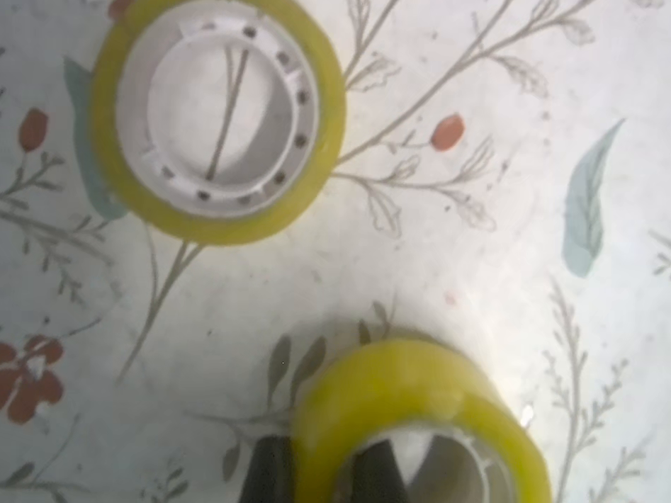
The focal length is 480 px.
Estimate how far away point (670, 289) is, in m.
0.103
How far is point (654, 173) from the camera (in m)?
0.102
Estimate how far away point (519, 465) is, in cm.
8.6
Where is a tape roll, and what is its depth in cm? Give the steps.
Location: (210, 6)
Edges: (108, 35), (325, 180)
Size in pixels = sqrt((325 - 108)^2 + (180 - 35)^2) = 261 px
Actual size: about 5.2 cm
Distance from the camera = focal length * actual size / size in pixels = 480 * 5.2 / 261 = 9.6 cm
